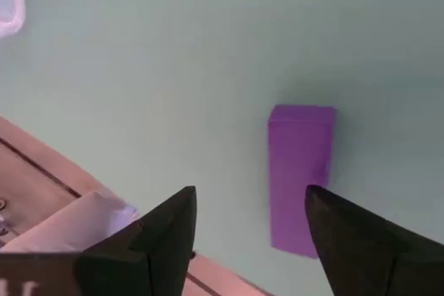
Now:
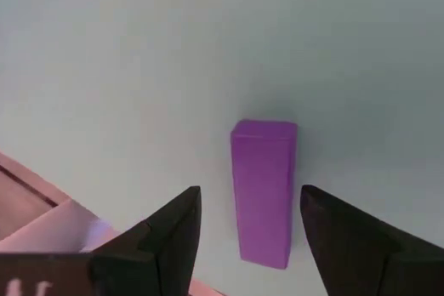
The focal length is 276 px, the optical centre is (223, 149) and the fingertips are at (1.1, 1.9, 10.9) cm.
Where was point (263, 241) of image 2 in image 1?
[296, 228]
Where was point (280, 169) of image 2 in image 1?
[317, 155]
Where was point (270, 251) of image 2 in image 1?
[300, 239]
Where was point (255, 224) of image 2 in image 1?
[290, 210]
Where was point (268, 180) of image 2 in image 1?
[306, 166]
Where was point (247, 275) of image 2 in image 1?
[276, 262]
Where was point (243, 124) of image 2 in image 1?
[280, 109]
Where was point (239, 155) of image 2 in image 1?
[274, 140]
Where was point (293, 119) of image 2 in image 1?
[332, 104]
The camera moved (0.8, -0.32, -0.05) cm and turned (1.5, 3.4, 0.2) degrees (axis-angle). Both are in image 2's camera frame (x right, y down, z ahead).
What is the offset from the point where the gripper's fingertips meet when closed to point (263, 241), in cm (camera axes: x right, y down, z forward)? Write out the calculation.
In image 1: (296, 228)
Lens distortion: small
With the camera's turn undone = (296, 228) rotated by (-1.5, -3.4, -0.2) degrees = (280, 234)
Disparity in x = 280 - 263 = 17 px
Pixels from centre = 280 - 223 = 57 px
Depth = (focal length * move right - pixels from centre * move ahead) / disparity = (276 * 0.8 - 57 * (-0.05)) / 17 = (220.8 - (-2.85)) / 17 = 223.65 / 17 = 13.2 cm
Right of the camera = (x - centre x) * depth / focal length = (263 - 223) * 13.2 / 276 = 1.9 cm
Down from the camera = (y - centre y) * depth / focal length = (241 - 149) * 13.2 / 276 = 4.4 cm
From the fingertips = (right, down, depth) - fingertips = (1.9, 4.4, 13.2) - (1.1, 1.9, 10.9) = (0.8, 2.5, 2.3) cm
Between the fingers? no
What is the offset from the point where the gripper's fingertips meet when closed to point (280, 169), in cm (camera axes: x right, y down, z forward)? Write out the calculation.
In image 1: (317, 155)
Lens distortion: small
With the camera's turn undone = (317, 155) rotated by (-1.5, -3.4, -0.2) degrees = (299, 162)
Disparity in x = 299 - 280 = 19 px
Pixels from centre = 299 - 223 = 76 px
Depth = (focal length * move right - pixels from centre * move ahead) / disparity = (276 * 0.8 - 76 * (-0.05)) / 19 = (220.8 - (-3.8)) / 19 = 224.6 / 19 = 11.8 cm
Right of the camera = (x - centre x) * depth / focal length = (280 - 223) * 11.8 / 276 = 2.4 cm
Down from the camera = (y - centre y) * depth / focal length = (169 - 149) * 11.8 / 276 = 0.9 cm
From the fingertips = (right, down, depth) - fingertips = (2.4, 0.9, 11.8) - (1.1, 1.9, 10.9) = (1.3, -1.0, 0.9) cm
Between the fingers? maybe
